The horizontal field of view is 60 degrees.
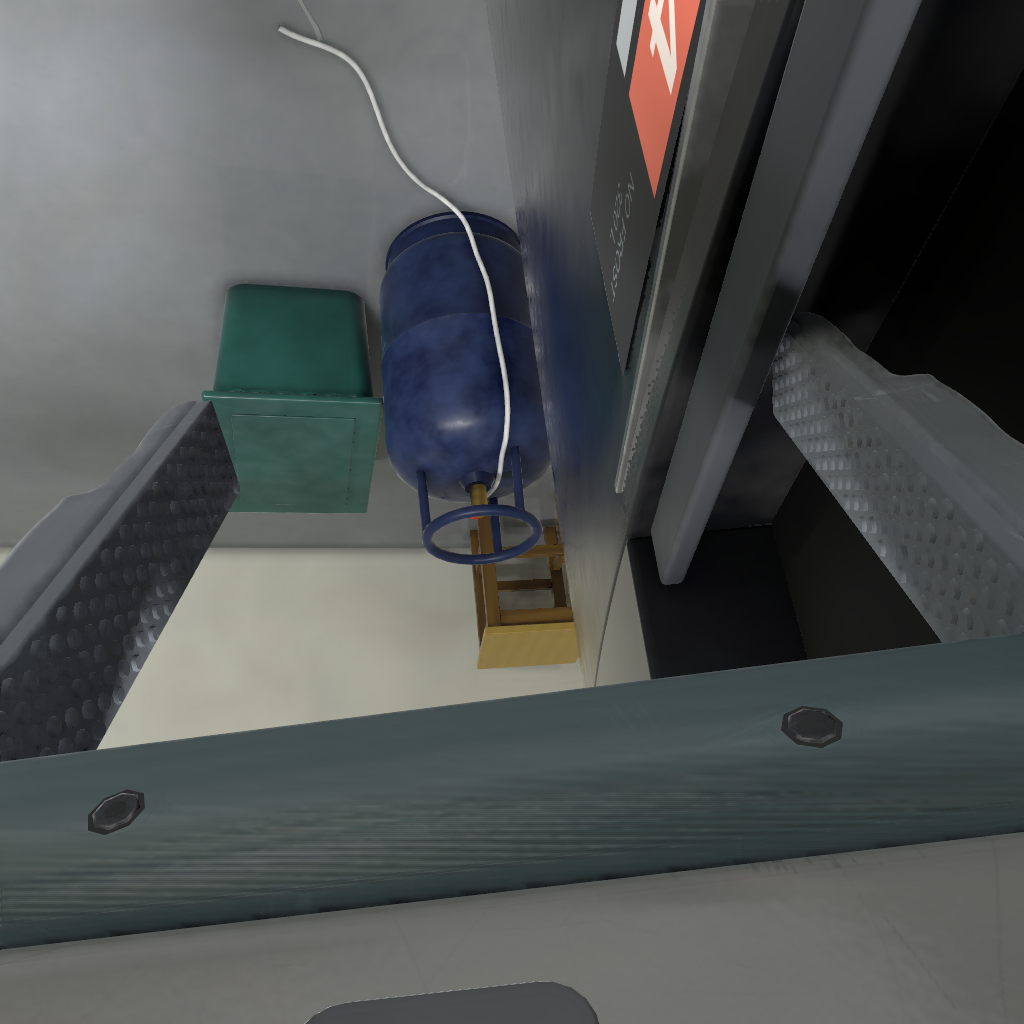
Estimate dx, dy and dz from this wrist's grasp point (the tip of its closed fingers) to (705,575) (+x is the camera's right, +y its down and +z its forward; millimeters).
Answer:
(71, 47, 96)

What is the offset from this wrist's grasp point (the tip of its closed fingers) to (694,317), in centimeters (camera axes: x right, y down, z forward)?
(4.7, -2.1, 0.1)

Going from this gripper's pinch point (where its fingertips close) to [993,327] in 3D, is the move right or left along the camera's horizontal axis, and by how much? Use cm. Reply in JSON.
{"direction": "right", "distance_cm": 9.7}

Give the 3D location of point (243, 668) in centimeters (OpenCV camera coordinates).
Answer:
(-75.8, 44.2, 248.7)

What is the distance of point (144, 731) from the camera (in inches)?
92.58

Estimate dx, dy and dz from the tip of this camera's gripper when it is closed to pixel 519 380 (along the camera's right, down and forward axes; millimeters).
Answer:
(16, -187, 1213)

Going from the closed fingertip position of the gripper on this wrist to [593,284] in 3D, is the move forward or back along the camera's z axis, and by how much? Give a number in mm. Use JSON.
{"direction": "forward", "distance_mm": 125}

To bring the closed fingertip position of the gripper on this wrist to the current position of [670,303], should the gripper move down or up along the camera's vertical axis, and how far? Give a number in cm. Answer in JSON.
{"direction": "up", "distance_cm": 2.8}

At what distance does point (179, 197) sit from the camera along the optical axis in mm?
1492

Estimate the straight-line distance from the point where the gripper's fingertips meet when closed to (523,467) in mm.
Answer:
1268

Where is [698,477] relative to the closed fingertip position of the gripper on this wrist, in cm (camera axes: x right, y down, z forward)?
(5.3, 1.6, 2.7)

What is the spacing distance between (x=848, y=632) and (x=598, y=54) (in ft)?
0.653

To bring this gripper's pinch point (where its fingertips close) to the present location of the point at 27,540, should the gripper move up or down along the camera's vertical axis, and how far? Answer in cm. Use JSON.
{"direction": "down", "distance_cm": 3.0}

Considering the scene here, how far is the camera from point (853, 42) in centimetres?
12.5

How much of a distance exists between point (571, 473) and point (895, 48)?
35.3 cm

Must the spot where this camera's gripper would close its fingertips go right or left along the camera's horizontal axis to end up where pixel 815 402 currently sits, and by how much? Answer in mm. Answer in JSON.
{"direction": "right", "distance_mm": 63}

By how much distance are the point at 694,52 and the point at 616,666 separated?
0.240m

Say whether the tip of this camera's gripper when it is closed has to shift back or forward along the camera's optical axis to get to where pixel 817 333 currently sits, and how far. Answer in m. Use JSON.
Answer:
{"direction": "back", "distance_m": 0.025}

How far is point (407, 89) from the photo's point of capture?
1.356 metres

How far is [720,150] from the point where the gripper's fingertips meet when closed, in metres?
0.073
